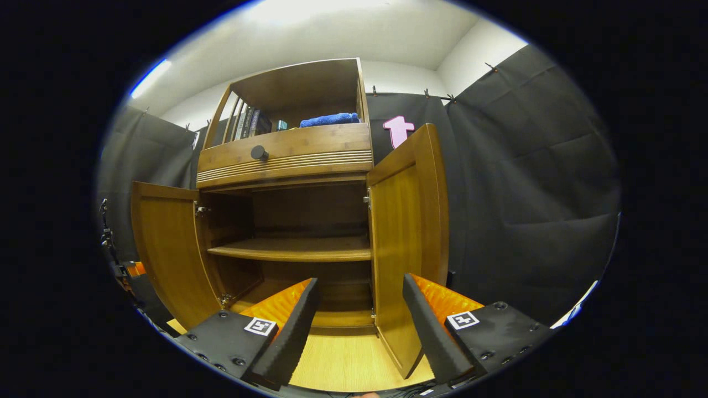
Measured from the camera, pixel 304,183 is 0.46 m away.
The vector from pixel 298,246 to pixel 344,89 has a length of 0.79 m.
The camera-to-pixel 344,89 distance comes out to 0.66 m.
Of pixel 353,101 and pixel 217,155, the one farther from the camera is pixel 353,101.
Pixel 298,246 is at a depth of 0.56 m.
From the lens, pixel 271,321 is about 0.07 m away.
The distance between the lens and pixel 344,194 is 0.77 m.
